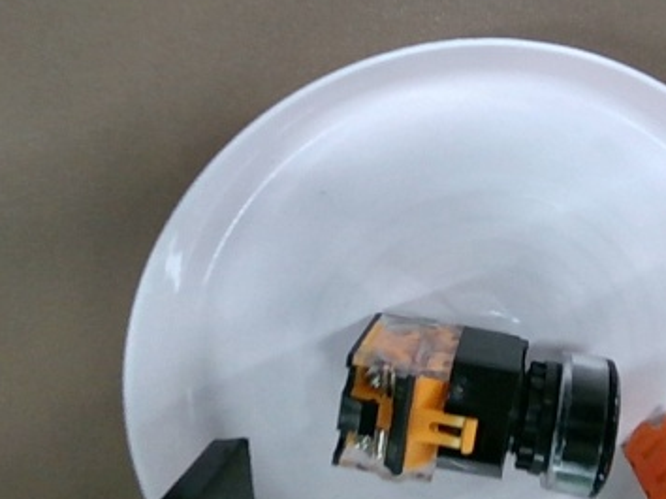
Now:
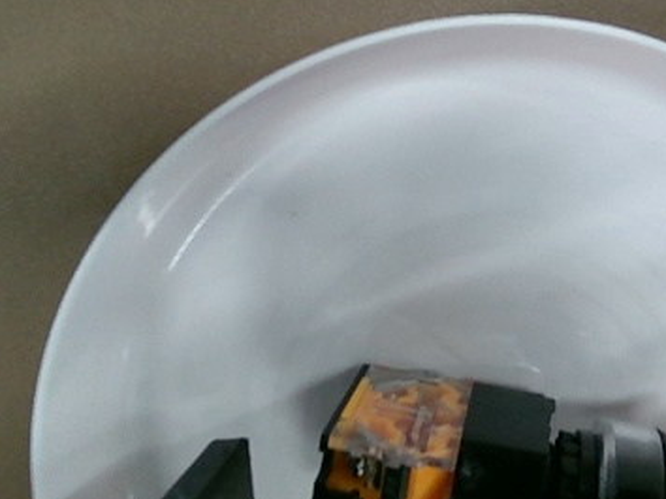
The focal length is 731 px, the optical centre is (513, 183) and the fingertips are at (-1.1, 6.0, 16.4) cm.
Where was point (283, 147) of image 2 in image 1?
[314, 141]
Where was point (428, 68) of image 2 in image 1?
[427, 80]
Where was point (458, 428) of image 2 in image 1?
[451, 354]
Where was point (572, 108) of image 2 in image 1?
[542, 111]
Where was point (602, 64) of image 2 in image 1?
[564, 77]
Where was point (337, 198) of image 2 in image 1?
[356, 181]
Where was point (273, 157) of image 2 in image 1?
[307, 149]
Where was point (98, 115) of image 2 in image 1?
[171, 117]
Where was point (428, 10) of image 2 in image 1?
[427, 34]
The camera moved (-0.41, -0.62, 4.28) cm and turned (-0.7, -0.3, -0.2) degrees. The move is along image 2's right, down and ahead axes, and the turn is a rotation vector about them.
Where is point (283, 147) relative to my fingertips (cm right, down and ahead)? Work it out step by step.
Match in image 1: (314, 141)
Lens distortion: small
Without the rotation = (314, 141) rotated by (0.7, 0.3, 0.2) degrees = (318, 131)
Shift in x = 318 - 283 = 35 px
Pixels from centre = 318 - 513 = -195 px
Depth = (focal length × move right - pixels from centre × move ahead) / shift = (731 × (-0.41) - (-195) × 4.28) / 35 = (-299.71 - (-834.6)) / 35 = 534.89 / 35 = 15.3 cm
Right of the camera = (x - centre x) × depth / focal length = (283 - 513) × 15.3 / 731 = -4.8 cm
Down from the camera = (y - centre y) × depth / focal length = (147 - 183) × 15.3 / 731 = -0.8 cm
From the fingertips = (right, down, depth) - fingertips = (-4.8, -0.8, 15.3) - (-1.1, 6.0, 16.4) = (-3.7, -6.8, -1.1) cm
Between the fingers? no
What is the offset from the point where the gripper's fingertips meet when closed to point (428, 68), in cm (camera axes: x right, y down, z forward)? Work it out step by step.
Match in image 1: (427, 80)
Lens distortion: small
Without the rotation = (427, 80) rotated by (0.7, 0.3, 0.2) degrees = (431, 71)
Shift in x = 431 - 428 = 3 px, too small to triangulate
Depth ≈ 14.4 cm
Right of the camera = (x - centre x) × depth / focal length = (428 - 513) × 14.4 / 731 = -1.7 cm
Down from the camera = (y - centre y) × depth / focal length = (68 - 183) × 14.4 / 731 = -2.3 cm
From the fingertips = (right, down, depth) - fingertips = (-1.7, -2.3, 14.4) - (-1.1, 6.0, 16.4) = (-0.6, -8.3, -2.0) cm
Between the fingers? no
